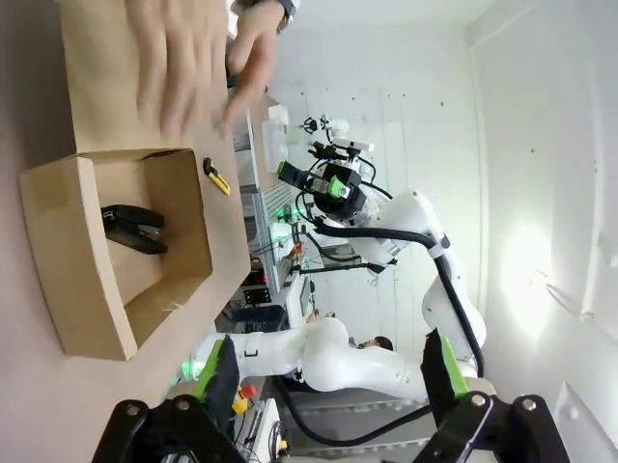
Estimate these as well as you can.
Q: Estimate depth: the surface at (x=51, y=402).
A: Approx. 0.245 meters
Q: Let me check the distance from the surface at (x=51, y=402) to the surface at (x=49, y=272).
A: Approx. 0.129 meters
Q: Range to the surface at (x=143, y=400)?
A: Approx. 0.401 meters
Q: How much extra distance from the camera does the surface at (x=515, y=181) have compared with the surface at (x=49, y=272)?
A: Approx. 2.271 meters
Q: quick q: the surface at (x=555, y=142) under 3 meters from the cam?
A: Yes
